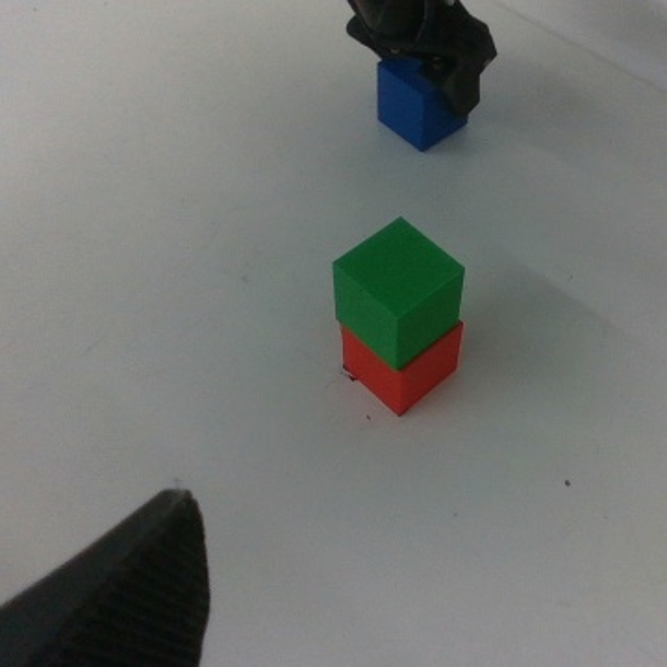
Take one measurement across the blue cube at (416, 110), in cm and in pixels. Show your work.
Real span ≈ 6.9 cm
Edges: (378, 65), (440, 139)
Span in the image = sqrt((440 - 378)^2 + (139 - 65)^2) = 97 px
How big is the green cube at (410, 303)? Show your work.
Real span ≈ 6.9 cm
Edges: (352, 250), (443, 332)
Span in the image = sqrt((443 - 352)^2 + (332 - 250)^2) = 122 px
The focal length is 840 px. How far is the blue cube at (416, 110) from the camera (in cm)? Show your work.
Depth = focal length * real span / span in the image = 840 * 6.9 / 97 = 59.8 cm
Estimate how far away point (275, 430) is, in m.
0.489
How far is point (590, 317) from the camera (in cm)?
54.8
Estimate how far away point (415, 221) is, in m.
0.584
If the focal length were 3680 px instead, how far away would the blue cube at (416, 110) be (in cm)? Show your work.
Depth = focal length * real span / span in the image = 3680 * 6.9 / 97 = 261.8 cm
